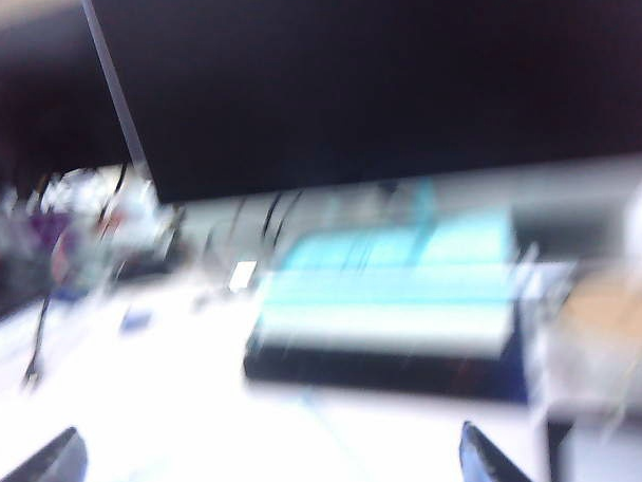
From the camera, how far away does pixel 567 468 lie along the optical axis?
324 mm

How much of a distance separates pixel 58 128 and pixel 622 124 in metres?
0.872

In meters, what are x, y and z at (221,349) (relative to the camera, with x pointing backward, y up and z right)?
(-0.605, -0.136, -0.126)

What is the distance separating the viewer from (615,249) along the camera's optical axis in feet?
1.971

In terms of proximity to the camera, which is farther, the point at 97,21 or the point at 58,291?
the point at 58,291

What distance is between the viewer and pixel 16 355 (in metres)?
0.692

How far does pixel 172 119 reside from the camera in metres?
0.528

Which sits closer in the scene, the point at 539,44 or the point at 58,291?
the point at 539,44

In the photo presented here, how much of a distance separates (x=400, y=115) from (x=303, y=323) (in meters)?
0.231

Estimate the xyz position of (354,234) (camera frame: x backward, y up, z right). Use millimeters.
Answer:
(-609, 9, 42)

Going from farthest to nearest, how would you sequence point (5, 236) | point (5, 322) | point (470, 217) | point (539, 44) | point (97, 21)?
point (5, 236), point (5, 322), point (470, 217), point (97, 21), point (539, 44)

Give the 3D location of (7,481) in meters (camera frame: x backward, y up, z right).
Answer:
(-0.078, -0.039, -0.051)

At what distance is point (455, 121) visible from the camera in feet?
1.444

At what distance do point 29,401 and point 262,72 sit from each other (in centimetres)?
47.7

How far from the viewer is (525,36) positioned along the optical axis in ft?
1.303

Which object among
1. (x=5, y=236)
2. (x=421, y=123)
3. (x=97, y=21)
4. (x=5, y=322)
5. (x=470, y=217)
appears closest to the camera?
(x=421, y=123)

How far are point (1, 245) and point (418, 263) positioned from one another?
848 mm

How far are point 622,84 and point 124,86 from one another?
48.1cm

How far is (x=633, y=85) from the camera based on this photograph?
38.8cm

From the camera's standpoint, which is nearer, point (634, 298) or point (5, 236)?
point (634, 298)

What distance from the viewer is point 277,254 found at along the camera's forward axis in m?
0.600

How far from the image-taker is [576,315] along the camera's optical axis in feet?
1.305

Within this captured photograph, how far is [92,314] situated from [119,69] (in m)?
0.429
